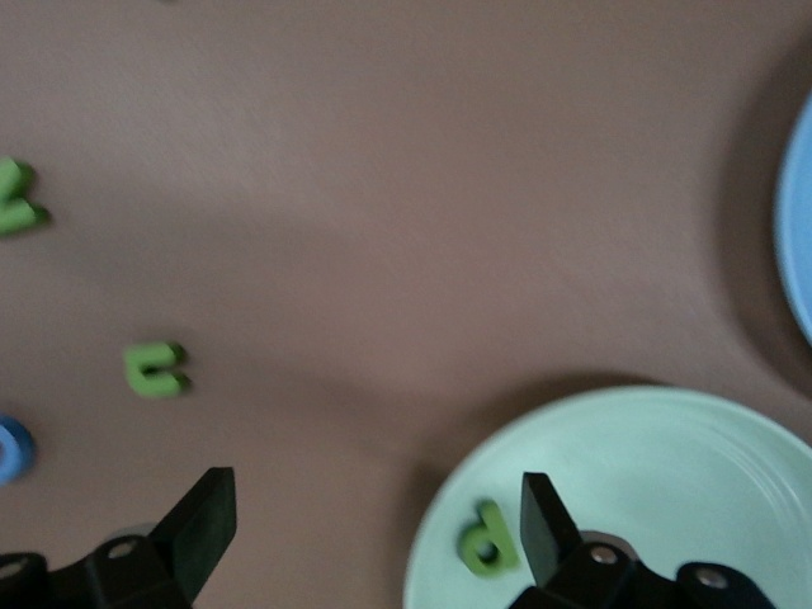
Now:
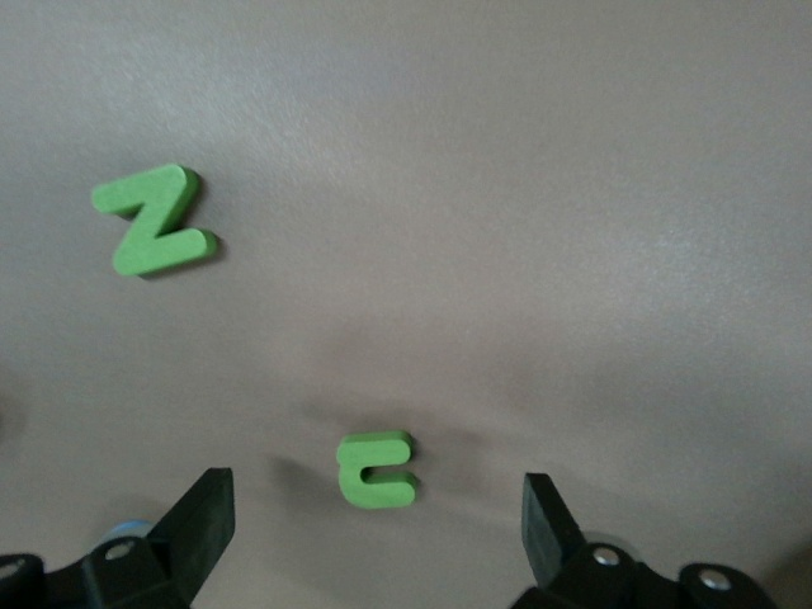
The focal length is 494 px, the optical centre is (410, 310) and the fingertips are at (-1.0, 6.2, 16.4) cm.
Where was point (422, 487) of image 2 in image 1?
[189, 384]
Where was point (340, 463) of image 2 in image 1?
[126, 364]
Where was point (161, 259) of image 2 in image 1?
[1, 227]
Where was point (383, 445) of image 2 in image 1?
[155, 351]
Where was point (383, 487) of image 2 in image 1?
[158, 382]
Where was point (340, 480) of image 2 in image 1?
[127, 377]
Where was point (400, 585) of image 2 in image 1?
[177, 457]
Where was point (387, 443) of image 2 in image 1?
[158, 349]
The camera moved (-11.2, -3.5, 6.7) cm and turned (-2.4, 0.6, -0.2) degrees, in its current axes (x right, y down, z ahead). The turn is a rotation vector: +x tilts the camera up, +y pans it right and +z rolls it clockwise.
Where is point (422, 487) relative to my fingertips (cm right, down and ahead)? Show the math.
Match in image 1: (189, 384)
Lens distortion: small
Without the rotation = (189, 384) rotated by (2.4, -0.6, 0.2) degrees = (184, 362)
Shift in x = 184 - 422 = -238 px
Pixels from centre = 184 - 410 = -226 px
Depth = (focal length × move right - pixels from centre × move ahead) / shift = (494 × (-11.2) - (-226) × 6.7) / (-238) = (-5532.8 - (-1514.2)) / (-238) = -4018.6 / (-238) = 16.9 cm
Right of the camera = (x - centre x) × depth / focal length = (422 - 410) × 16.9 / 494 = 0.4 cm
Down from the camera = (y - centre y) × depth / focal length = (487 - 310) × 16.9 / 494 = 6.1 cm
From the fingertips = (right, down, depth) - fingertips = (0.4, 6.1, 16.9) - (-1.0, 6.2, 16.4) = (1.4, -0.1, 0.5) cm
Between the fingers? yes
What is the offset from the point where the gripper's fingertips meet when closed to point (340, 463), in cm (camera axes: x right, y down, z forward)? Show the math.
Match in image 1: (126, 364)
Lens distortion: small
Without the rotation = (126, 364) rotated by (2.4, -0.6, 0.2) degrees = (120, 342)
Shift in x = 120 - 340 = -220 px
Pixels from centre = 120 - 410 = -290 px
Depth = (focal length × move right - pixels from centre × move ahead) / shift = (494 × (-11.2) - (-290) × 6.7) / (-220) = (-5532.8 - (-1943)) / (-220) = -3589.8 / (-220) = 16.3 cm
Right of the camera = (x - centre x) × depth / focal length = (340 - 410) × 16.3 / 494 = -2.3 cm
Down from the camera = (y - centre y) × depth / focal length = (463 - 310) × 16.3 / 494 = 5.0 cm
From the fingertips = (right, down, depth) - fingertips = (-2.3, 5.0, 16.3) - (-1.0, 6.2, 16.4) = (-1.3, -1.2, -0.1) cm
Between the fingers? maybe
